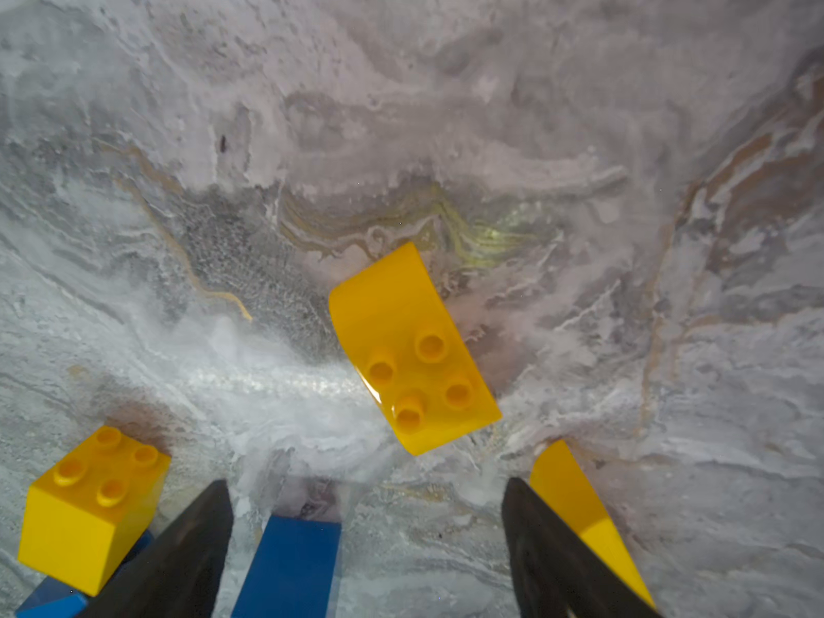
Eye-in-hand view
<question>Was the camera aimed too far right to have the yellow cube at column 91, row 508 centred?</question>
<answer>yes</answer>
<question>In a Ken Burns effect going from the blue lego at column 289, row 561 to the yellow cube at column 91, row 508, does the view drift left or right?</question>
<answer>left</answer>
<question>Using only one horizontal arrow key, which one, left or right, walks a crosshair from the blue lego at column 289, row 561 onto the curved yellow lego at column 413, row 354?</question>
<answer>right</answer>
